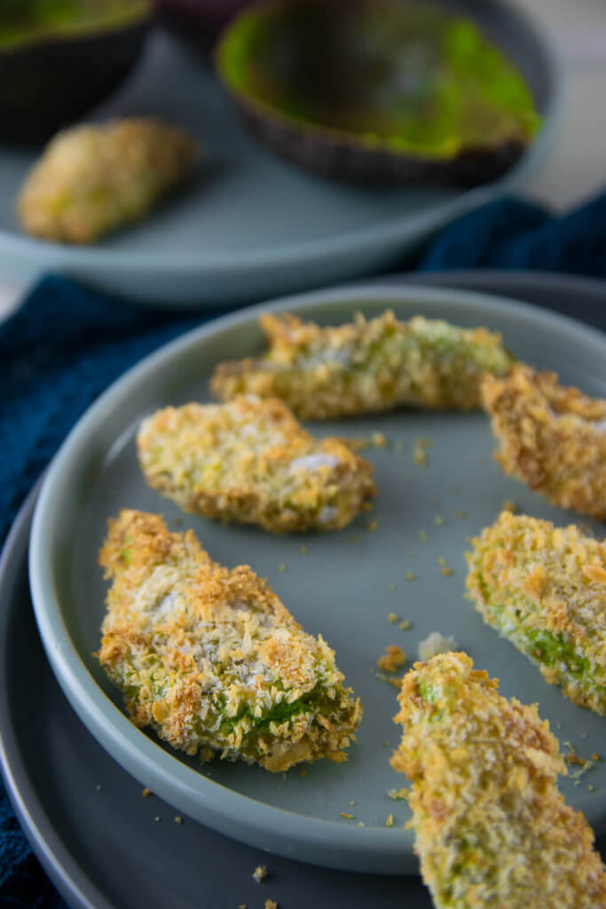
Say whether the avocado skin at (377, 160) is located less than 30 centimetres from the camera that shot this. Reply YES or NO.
NO
